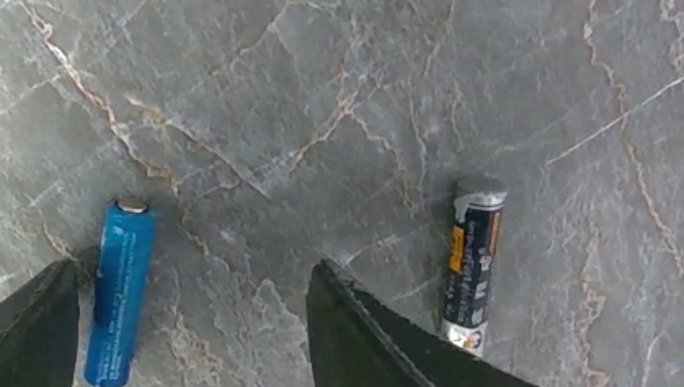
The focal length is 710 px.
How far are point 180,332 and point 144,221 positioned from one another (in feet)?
0.104

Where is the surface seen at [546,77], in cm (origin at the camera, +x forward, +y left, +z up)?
(15.6, -4.1, 2.4)

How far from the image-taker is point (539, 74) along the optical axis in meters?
0.155

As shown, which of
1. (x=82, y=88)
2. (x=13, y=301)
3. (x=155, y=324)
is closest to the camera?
(x=13, y=301)

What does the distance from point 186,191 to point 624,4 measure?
0.095 m

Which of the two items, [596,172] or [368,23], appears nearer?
[368,23]

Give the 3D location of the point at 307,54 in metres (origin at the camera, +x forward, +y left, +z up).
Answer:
(0.140, 0.007, 0.027)

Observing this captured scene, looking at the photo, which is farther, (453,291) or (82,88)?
(453,291)

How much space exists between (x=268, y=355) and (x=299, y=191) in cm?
4.2

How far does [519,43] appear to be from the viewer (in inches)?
5.96

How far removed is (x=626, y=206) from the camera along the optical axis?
17.4 centimetres

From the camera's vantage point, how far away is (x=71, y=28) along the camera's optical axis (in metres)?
0.125

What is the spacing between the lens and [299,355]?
168 mm

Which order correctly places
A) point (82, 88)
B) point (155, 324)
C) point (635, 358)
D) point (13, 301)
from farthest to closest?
point (635, 358), point (155, 324), point (82, 88), point (13, 301)

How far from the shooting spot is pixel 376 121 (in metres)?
0.150

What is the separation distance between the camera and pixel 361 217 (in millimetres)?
157

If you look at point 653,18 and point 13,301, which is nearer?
point 13,301

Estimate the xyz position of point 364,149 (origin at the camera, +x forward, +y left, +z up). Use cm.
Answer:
(15.1, -0.4, 0.9)

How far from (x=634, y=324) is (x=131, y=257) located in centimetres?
12.4

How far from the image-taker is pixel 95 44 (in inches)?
5.03

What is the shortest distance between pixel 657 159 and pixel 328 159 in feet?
0.242

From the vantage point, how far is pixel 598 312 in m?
0.185

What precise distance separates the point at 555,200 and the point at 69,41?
0.110 metres
